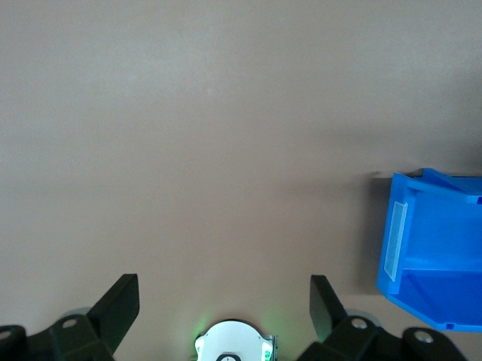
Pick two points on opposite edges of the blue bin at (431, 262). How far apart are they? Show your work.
Physical span ≈ 27.6 cm
Edge pixels: (429, 168), (429, 324)
Apparent span = 324 - 168 = 156 px
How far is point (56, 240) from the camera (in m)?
0.668
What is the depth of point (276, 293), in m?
0.658
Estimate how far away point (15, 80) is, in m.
0.567
